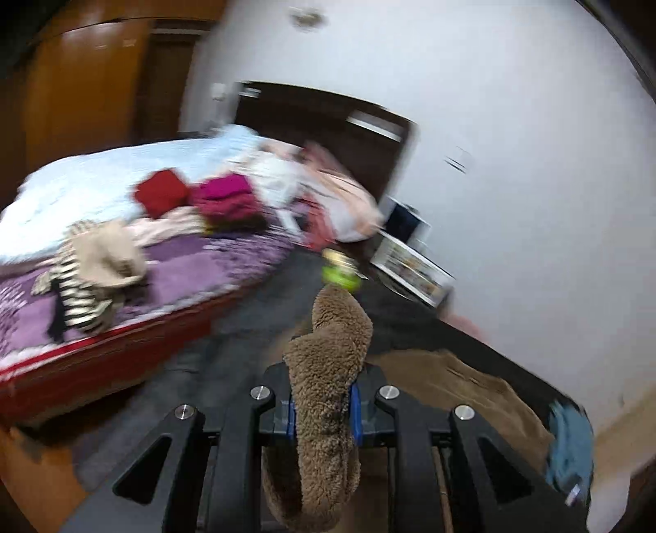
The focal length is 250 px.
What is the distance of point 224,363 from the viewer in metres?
0.351

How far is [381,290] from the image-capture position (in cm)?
60.6

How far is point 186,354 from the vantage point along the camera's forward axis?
34.1 cm

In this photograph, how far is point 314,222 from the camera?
3.818 feet

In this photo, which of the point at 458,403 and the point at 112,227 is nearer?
the point at 458,403

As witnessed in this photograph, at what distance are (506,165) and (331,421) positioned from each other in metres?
1.164

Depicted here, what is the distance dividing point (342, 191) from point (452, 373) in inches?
38.34

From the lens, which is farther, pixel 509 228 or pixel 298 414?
pixel 509 228

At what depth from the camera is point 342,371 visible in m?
0.094

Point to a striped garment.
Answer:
(82, 304)

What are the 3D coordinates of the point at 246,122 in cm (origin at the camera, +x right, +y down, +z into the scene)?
(-65.9, -133.6, 177.9)

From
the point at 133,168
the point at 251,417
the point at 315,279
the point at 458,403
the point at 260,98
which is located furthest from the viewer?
the point at 260,98

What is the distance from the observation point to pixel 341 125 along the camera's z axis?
1.225m

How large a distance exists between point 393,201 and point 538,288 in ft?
2.573

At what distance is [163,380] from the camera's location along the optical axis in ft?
0.960

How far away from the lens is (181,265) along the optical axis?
776 millimetres

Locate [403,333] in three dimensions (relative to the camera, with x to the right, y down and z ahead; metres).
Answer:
(0.173, 0.116, 0.520)

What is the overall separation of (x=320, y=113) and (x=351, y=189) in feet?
1.962

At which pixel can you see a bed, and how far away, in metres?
(172, 283), 0.724 metres
